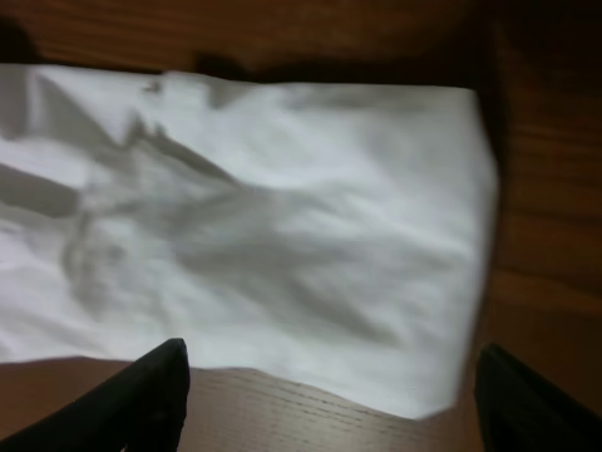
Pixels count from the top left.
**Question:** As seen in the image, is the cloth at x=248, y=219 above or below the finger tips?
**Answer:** above

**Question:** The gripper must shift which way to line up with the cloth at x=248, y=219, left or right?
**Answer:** left

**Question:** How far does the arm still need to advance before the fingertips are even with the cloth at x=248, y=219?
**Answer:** roughly 11.6 cm

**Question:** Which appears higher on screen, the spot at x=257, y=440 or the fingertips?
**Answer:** the fingertips

